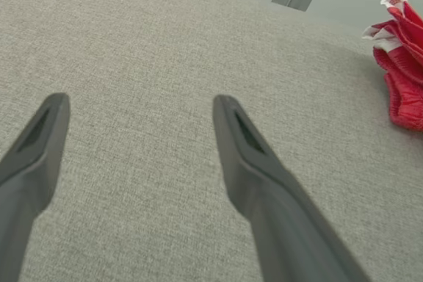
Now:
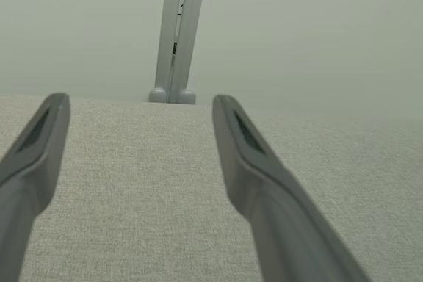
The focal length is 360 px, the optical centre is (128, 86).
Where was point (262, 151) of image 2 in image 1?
on the gripper
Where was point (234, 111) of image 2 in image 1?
on the gripper
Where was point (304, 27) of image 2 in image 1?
out of view
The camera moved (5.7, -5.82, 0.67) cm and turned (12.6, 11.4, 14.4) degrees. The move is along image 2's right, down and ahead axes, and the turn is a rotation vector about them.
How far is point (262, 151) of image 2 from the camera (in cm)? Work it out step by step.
In image 1: it moves with the camera, so can't triangulate
Depth by eye ≈ 8.6 cm
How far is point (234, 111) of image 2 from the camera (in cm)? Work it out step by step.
In image 1: it moves with the camera, so can't triangulate
Depth by eye ≈ 9.9 cm
